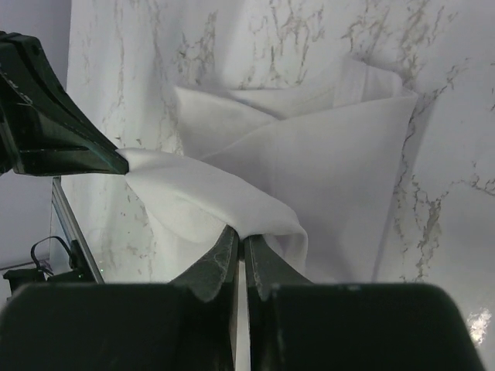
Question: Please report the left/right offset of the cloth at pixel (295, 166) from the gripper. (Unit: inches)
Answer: right 1.4

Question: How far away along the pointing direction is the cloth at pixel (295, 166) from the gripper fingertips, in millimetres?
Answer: 63

